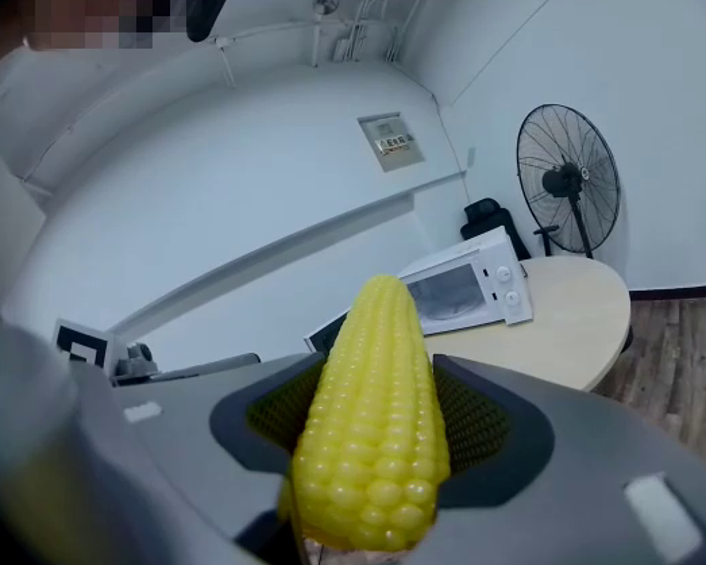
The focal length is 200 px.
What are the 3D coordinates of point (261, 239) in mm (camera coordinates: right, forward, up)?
(-618, 1307, 272)

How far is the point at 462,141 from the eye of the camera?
1459mm

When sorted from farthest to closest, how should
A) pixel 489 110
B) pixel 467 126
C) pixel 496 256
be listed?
pixel 467 126, pixel 489 110, pixel 496 256

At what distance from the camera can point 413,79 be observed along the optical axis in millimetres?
1478

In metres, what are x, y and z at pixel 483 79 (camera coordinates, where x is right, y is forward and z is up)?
(0.998, 0.942, 1.612)

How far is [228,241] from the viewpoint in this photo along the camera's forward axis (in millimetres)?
1270

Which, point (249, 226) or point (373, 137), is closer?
point (249, 226)

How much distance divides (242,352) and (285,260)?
0.745m

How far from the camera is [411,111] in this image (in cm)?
148.4

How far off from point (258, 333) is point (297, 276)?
501 millimetres

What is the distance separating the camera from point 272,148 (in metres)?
1.301

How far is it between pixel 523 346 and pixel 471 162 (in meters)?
1.819

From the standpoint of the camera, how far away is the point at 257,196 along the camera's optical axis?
1.295m

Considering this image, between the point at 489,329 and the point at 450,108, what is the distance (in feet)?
6.716

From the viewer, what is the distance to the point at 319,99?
1346mm

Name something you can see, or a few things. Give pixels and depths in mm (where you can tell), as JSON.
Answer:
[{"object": "corn", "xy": [374, 419], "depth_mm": 65}, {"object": "standing fan", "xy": [568, 176]}]

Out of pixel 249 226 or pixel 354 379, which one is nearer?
pixel 354 379

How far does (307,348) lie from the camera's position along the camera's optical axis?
1.488 m
